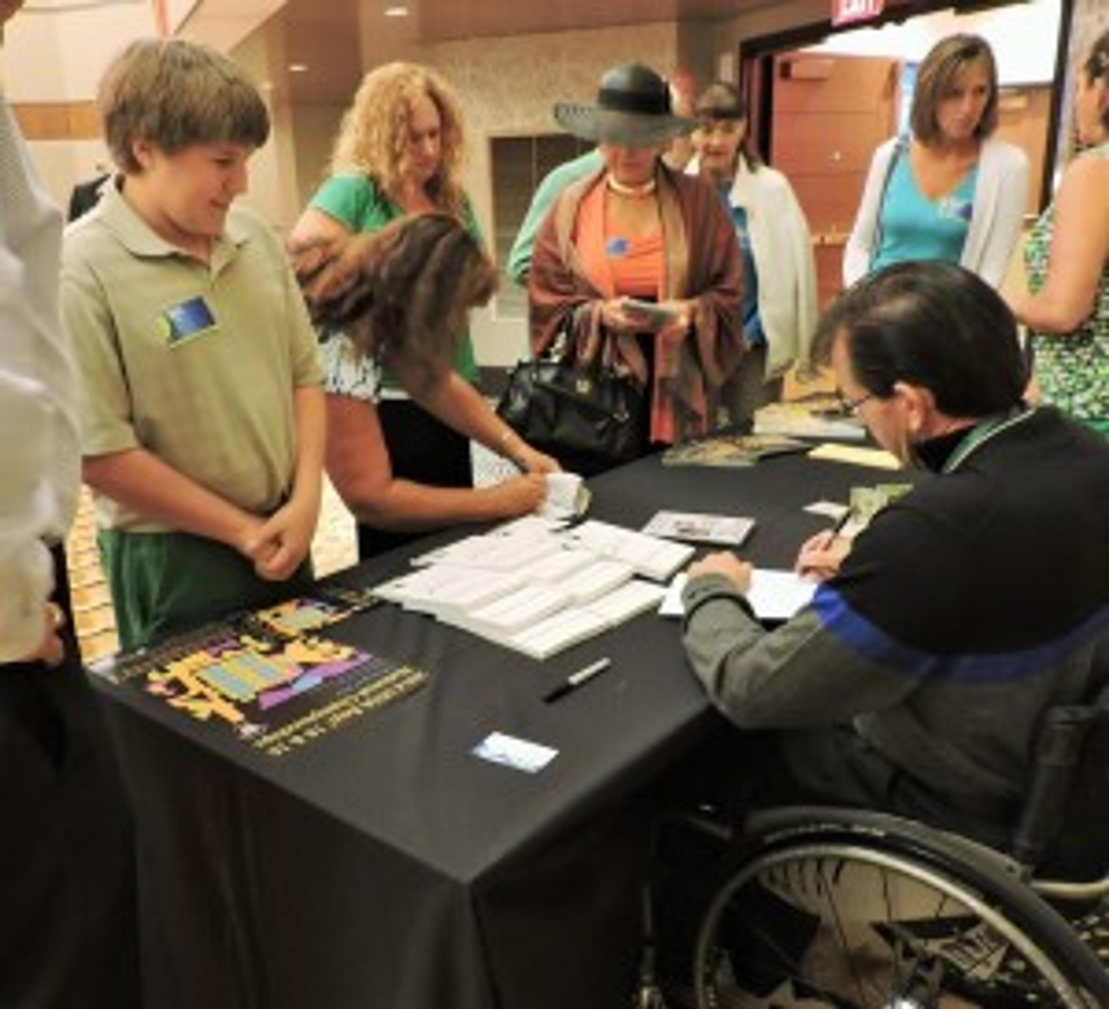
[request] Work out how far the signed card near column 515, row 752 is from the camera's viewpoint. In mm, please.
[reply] around 2043 mm
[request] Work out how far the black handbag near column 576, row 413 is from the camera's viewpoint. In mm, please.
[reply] around 3246 mm
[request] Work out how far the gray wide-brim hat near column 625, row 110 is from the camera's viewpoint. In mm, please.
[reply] around 3369 mm
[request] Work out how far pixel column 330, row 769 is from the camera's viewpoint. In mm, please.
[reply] around 2022 mm
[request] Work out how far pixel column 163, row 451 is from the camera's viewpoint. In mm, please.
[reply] around 2353 mm
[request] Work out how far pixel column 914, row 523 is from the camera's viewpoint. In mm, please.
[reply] around 2023 mm
